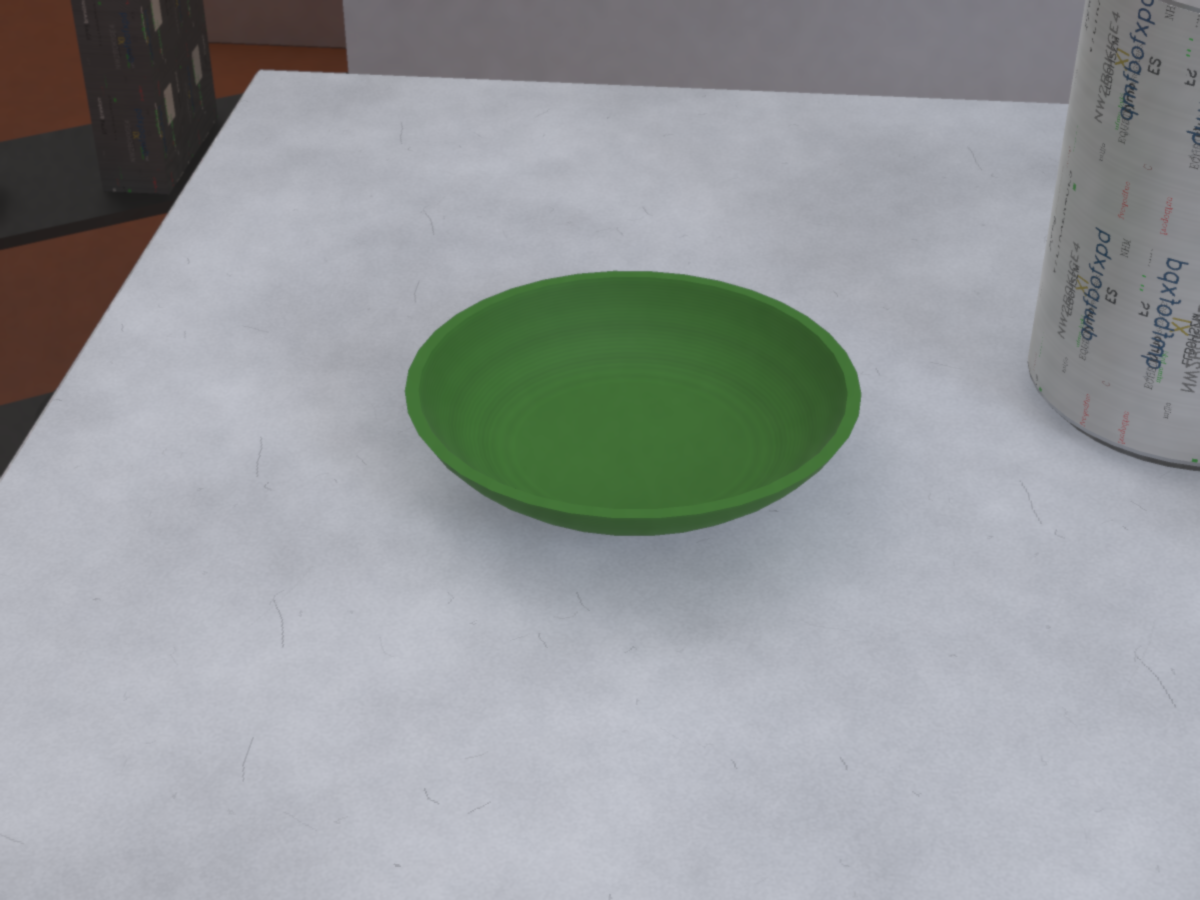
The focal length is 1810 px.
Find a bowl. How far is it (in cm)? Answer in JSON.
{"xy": [633, 400], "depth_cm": 42.1}
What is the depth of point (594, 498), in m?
0.390
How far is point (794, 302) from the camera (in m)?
0.467
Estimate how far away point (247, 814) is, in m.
0.319
